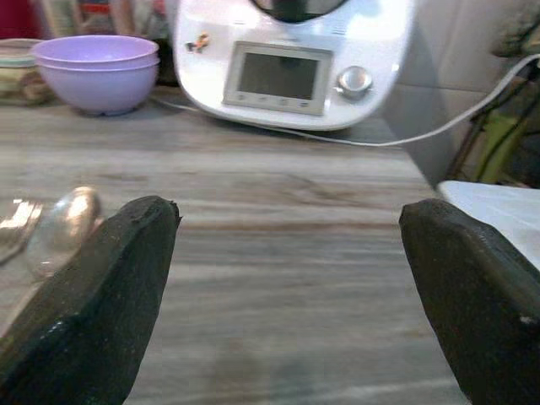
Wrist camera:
Input: Of the spot at pixel x=247, y=293 and the spot at pixel x=173, y=170, is the latter farther from the camera?
A. Yes
B. No
Output: A.
Input: Of the spot at pixel x=240, y=161 and the spot at pixel x=219, y=262, is the latter farther from the camera?
A. Yes
B. No
Output: B.
Input: Of the spot at pixel x=112, y=372 and the spot at pixel x=154, y=169, is the latter farther from the camera?
A. No
B. Yes
Output: B.
Input: camera to the spot at pixel x=132, y=12 distance pls
A. 107.6 cm
B. 53.6 cm
Output: B.
Input: Tell me how far it is between the spot at pixel x=154, y=169 and the spot at pixel x=132, y=12.
A. 35.1 cm
B. 56.2 cm
Output: A.
